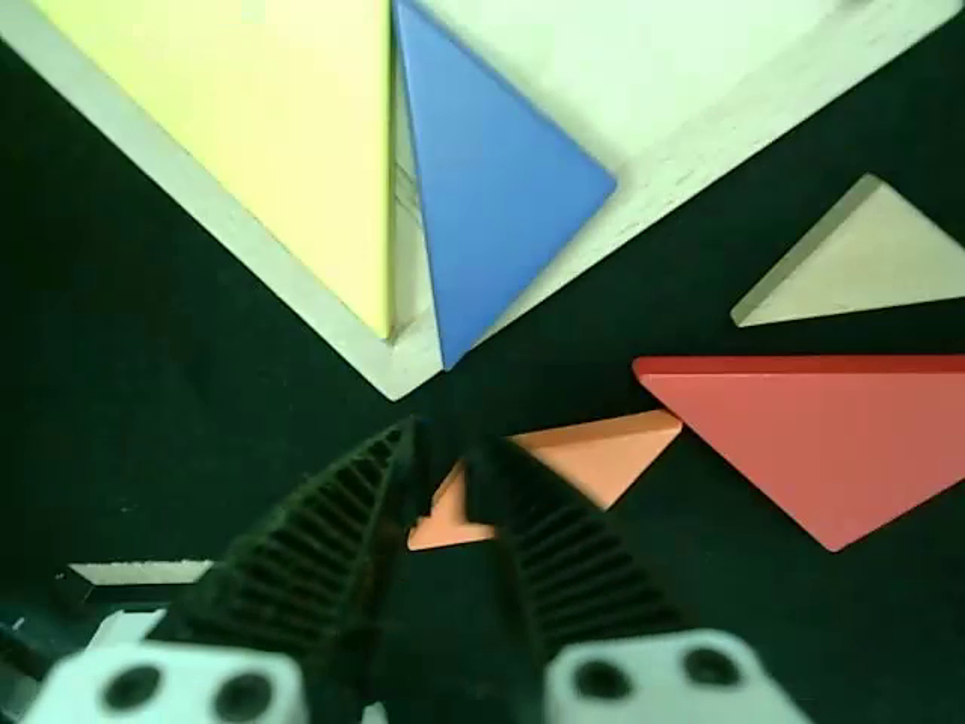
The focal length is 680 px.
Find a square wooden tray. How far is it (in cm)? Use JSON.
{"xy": [722, 128], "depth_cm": 12.3}
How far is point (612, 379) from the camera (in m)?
0.152
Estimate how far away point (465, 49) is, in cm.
11.6
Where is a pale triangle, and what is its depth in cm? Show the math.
Pixel: (869, 257)
Endpoints: (836, 200), (851, 313)
Apparent size = sqrt((851 - 836)^2 + (313 - 200)^2) = 114 px
True size: about 2.2 cm
Depth = focal length * true size / apparent size = 680 * 2.2 / 114 = 13.1 cm
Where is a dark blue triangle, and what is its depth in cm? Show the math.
Pixel: (483, 181)
Endpoints: (418, 184), (593, 161)
Apparent size = sqrt((593 - 418)^2 + (184 - 161)^2) = 177 px
True size: about 3.2 cm
Depth = focal length * true size / apparent size = 680 * 3.2 / 177 = 12.3 cm
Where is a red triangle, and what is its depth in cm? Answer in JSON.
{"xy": [824, 430], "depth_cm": 14.7}
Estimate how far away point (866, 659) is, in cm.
19.3
